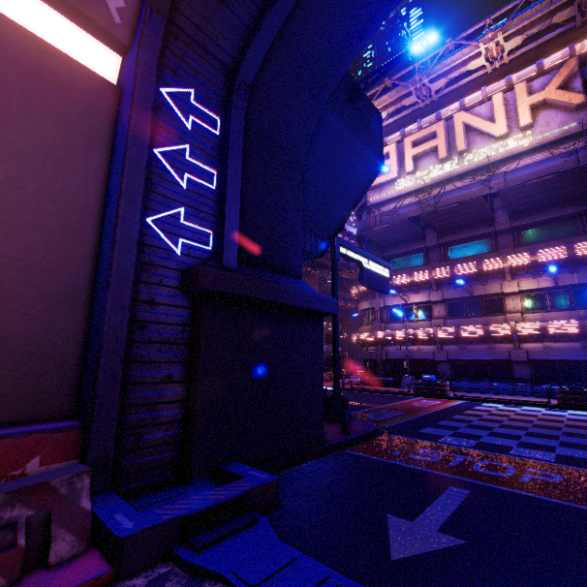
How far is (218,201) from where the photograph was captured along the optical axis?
7137mm

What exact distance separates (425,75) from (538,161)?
10601 mm

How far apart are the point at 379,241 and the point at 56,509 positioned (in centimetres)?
2733

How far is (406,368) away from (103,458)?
25112 millimetres

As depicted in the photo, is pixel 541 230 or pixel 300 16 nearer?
pixel 300 16

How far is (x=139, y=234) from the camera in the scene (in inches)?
217

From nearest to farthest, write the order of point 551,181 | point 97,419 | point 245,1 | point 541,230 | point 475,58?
point 97,419 → point 245,1 → point 551,181 → point 541,230 → point 475,58

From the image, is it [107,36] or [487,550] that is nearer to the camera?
[487,550]

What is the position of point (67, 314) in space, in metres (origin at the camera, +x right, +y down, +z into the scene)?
(-3.76, 0.35, 5.19)

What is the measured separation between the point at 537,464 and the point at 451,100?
107ft

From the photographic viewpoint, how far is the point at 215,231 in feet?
22.8

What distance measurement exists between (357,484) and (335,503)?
0.97m

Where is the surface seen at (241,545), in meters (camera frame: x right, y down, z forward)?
(-0.65, 3.16, 3.82)

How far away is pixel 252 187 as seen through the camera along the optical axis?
8.07m

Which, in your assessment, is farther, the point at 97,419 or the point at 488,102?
the point at 488,102

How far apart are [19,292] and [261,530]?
16.3 ft

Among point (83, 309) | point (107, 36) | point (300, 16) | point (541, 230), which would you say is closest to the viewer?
point (83, 309)

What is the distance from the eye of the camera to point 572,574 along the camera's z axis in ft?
11.3

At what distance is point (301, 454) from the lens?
728cm

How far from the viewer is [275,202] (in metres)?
8.66

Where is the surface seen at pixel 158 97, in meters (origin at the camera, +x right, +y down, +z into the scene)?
(-2.74, -3.97, 6.39)

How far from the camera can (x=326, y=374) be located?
32.4 metres

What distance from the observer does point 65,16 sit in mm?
5929
